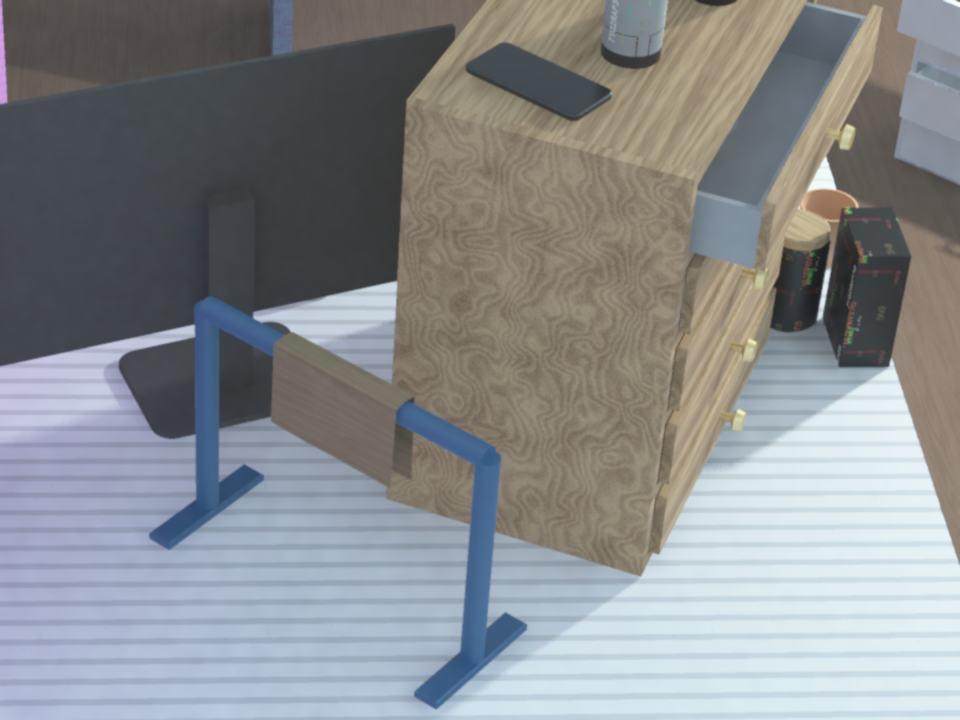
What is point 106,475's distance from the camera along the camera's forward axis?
299.4cm

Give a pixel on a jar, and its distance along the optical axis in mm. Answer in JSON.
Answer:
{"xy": [801, 273], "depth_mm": 3230}

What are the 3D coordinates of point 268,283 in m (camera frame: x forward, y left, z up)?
(3.079, 0.250, 0.090)

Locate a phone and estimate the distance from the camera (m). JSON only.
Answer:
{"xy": [539, 81], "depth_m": 2.703}

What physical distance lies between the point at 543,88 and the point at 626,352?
0.291 meters

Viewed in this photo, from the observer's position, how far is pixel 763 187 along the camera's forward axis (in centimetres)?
276.8

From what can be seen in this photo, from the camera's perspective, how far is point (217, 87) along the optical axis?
288.2 centimetres

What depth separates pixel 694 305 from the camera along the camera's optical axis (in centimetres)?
270.8

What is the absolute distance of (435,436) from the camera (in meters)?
2.628

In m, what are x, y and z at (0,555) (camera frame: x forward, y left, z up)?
(2.877, 0.530, -0.216)

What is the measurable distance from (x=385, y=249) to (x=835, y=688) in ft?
2.521

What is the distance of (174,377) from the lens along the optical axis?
312.9cm

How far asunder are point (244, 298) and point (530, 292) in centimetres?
44.3

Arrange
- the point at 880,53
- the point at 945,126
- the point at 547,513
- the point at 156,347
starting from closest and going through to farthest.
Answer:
the point at 547,513
the point at 156,347
the point at 945,126
the point at 880,53

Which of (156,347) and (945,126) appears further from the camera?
(945,126)

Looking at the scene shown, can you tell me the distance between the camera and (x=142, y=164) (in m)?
2.900

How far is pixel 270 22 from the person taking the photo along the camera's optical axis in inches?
205.45

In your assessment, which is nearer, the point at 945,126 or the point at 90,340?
the point at 90,340

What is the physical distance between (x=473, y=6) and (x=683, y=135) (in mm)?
2819
